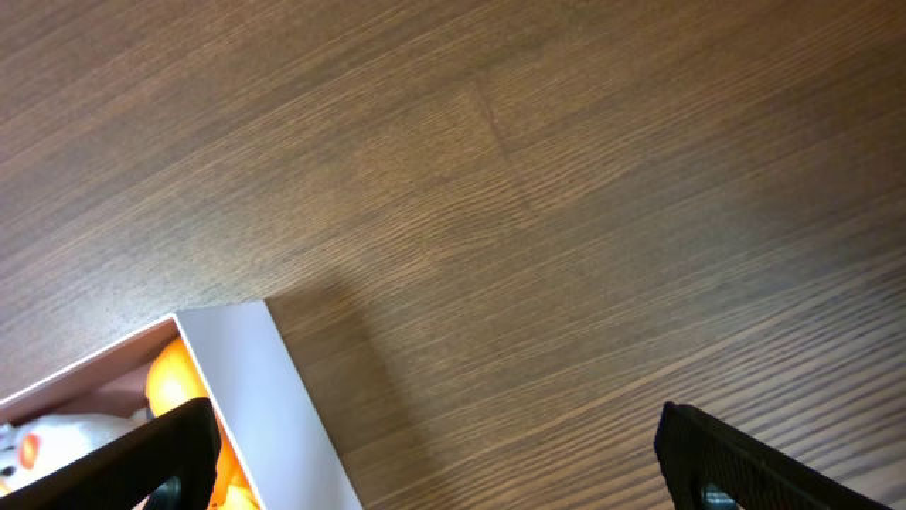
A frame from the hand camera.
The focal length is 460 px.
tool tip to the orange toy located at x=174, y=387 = 224 millimeters
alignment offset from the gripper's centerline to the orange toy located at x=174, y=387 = left 153 millimeters; down 102 millimeters
